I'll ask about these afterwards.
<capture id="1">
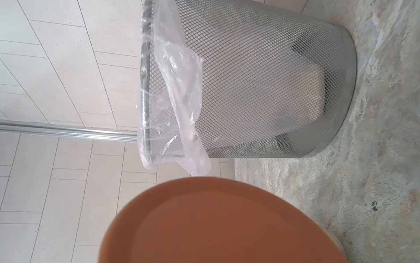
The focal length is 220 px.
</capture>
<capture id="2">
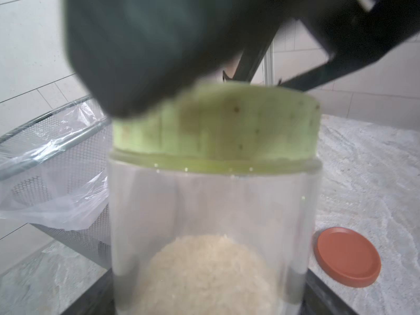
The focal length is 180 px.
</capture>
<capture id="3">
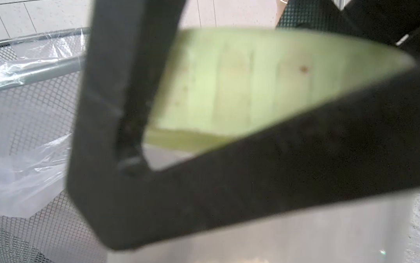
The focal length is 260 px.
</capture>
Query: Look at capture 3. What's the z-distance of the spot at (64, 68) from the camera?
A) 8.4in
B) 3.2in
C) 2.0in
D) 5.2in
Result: A) 8.4in
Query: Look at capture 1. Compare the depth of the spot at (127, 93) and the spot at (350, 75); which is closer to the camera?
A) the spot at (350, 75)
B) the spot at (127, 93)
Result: A) the spot at (350, 75)
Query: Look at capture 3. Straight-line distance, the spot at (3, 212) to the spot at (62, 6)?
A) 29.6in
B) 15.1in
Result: B) 15.1in
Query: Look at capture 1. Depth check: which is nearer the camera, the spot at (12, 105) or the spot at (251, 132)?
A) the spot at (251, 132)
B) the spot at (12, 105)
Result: A) the spot at (251, 132)
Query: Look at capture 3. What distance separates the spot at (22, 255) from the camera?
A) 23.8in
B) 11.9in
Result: B) 11.9in
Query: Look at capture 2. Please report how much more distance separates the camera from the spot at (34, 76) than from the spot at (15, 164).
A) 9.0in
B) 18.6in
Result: A) 9.0in
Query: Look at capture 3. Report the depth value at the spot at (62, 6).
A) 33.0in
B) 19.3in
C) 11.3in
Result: B) 19.3in
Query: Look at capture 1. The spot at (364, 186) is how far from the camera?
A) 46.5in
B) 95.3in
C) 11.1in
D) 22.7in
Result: C) 11.1in
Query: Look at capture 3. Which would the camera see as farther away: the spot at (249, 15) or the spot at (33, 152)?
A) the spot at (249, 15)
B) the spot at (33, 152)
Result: A) the spot at (249, 15)
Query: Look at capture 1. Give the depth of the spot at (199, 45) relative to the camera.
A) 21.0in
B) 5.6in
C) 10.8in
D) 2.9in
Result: C) 10.8in
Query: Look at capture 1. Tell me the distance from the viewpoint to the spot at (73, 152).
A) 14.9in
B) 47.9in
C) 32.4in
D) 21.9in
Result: C) 32.4in
